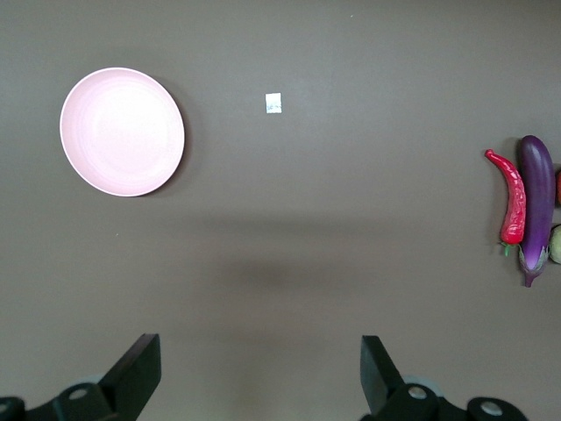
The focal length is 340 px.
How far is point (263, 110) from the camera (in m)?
0.55
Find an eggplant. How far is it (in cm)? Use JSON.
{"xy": [535, 202], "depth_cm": 52.5}
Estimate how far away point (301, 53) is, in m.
0.53
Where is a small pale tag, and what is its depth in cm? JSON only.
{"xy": [273, 103], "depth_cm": 54.4}
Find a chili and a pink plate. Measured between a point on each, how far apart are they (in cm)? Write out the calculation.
Chili: at (513, 197), depth ≈ 54.1 cm
Pink plate: at (121, 132), depth ≈ 55.5 cm
Gap in the image plane ≈ 64.5 cm
Depth gap = 55.5 − 54.1 = 1.4 cm
Total distance = √(gap in the image plane² + depth gap²) = √(64.5² + 1.4²) = 64.5 cm
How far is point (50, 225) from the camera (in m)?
0.59
